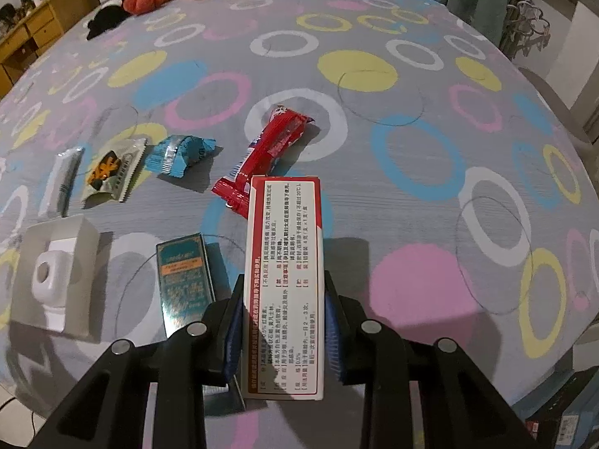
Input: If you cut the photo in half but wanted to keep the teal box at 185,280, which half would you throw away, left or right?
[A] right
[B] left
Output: A
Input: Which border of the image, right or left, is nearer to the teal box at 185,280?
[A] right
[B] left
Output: B
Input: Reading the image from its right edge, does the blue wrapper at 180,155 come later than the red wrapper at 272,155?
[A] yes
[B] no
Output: A
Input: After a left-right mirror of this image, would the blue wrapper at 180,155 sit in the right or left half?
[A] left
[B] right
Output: B
